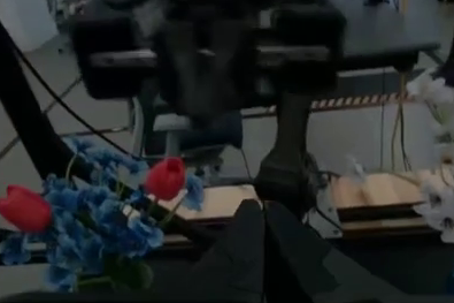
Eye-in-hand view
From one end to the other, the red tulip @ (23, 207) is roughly 43 millimeters.
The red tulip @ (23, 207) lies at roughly 308 millimeters from the camera.
